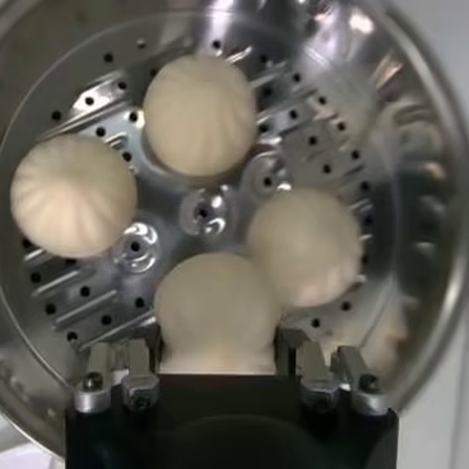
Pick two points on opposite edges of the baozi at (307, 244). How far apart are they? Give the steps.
Real size: about 7.6 cm
Edge pixels: (274, 195), (342, 295)
Size in the image = sqrt((342 - 274)^2 + (295 - 195)^2) = 121 px
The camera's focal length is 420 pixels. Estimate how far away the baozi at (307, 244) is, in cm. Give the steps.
Depth = focal length * real size / size in the image = 420 * 7.6 / 121 = 26.4 cm
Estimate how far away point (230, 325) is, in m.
0.218
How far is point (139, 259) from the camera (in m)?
0.283
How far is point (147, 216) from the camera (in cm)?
28.5
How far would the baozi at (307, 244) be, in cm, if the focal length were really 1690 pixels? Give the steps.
Depth = focal length * real size / size in the image = 1690 * 7.6 / 121 = 106.1 cm
